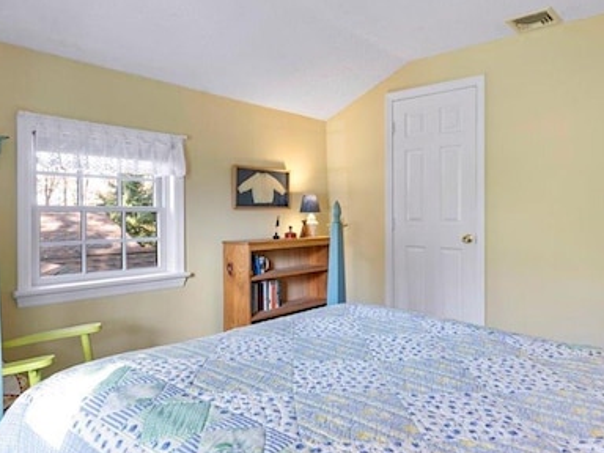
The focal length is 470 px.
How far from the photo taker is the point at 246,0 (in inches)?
98.7

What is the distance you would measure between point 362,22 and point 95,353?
260cm

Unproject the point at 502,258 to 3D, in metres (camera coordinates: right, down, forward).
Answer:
(1.38, 0.22, 3.18)

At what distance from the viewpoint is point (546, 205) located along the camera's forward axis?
2966mm

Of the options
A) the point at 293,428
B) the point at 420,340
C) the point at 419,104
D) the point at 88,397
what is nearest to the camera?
the point at 293,428

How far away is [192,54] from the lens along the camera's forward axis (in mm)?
2919

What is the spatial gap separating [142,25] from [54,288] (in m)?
1.53

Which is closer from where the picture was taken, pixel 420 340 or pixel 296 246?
pixel 420 340

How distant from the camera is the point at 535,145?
3.01 meters

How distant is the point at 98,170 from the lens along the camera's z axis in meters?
2.97

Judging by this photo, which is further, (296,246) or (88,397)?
(296,246)

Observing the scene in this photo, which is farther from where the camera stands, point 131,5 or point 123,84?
point 123,84

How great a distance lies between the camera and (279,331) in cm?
179

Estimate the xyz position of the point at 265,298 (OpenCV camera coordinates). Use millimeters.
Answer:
(-264, 518, 3508)

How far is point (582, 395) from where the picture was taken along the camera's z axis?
1.13 m

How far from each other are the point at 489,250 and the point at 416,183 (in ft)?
2.53

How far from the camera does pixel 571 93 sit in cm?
283

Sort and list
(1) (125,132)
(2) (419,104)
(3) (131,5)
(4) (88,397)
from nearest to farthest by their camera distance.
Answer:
(4) (88,397), (3) (131,5), (1) (125,132), (2) (419,104)

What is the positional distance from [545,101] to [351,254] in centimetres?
194

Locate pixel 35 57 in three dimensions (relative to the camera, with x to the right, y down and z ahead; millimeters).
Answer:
(-1454, -932, 2615)

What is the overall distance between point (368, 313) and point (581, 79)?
6.81 feet

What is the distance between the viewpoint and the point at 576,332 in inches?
113

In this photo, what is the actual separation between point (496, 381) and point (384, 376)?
294 mm
